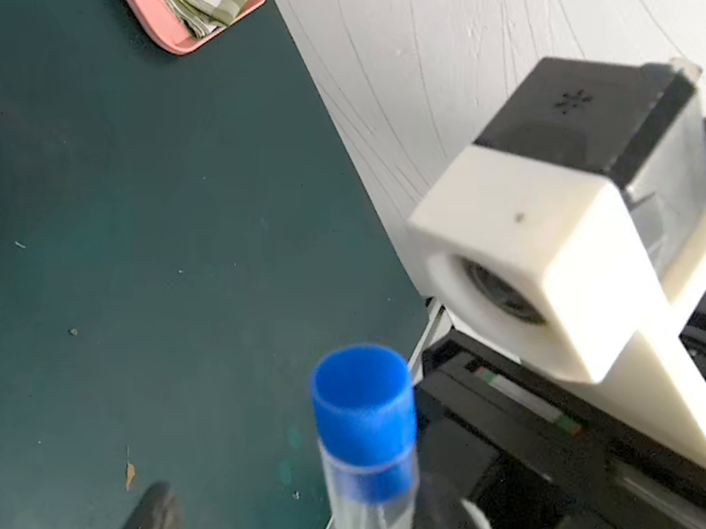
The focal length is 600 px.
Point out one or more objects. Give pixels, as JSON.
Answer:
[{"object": "blue cap", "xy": [361, 409]}]

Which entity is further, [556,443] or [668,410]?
[556,443]

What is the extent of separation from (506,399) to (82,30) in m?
0.395

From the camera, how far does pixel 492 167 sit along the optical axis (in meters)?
0.106

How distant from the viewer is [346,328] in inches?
23.75

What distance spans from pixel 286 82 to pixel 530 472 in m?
0.546

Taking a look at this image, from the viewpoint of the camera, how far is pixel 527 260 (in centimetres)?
9.3

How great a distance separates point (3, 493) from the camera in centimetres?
30.2

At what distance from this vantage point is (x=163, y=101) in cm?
46.5

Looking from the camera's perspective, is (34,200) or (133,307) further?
(133,307)

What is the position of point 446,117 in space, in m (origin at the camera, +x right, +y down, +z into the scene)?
(0.103, -0.161, 0.683)

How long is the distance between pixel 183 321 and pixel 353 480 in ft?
1.165

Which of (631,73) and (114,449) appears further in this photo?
(114,449)

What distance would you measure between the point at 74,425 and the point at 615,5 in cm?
57.4

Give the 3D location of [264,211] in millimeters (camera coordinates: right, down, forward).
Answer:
(-83, -48, 540)

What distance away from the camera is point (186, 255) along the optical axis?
17.54 inches

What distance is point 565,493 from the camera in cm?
14.2

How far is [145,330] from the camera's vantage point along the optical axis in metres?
0.398
